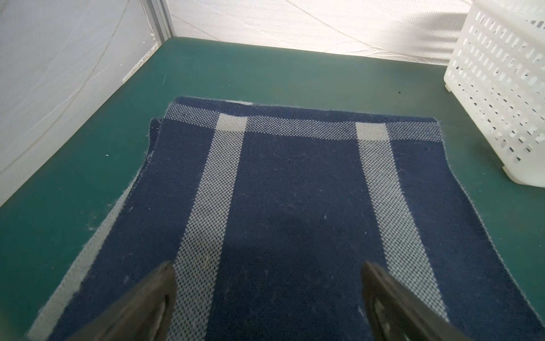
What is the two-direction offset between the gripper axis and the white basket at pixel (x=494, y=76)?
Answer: You'd move 0.253 metres right and 0.077 metres up.
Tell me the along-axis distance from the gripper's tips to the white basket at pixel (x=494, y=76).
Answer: Roughly 0.172 metres.
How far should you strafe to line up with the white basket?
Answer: Roughly 0.253 metres right.
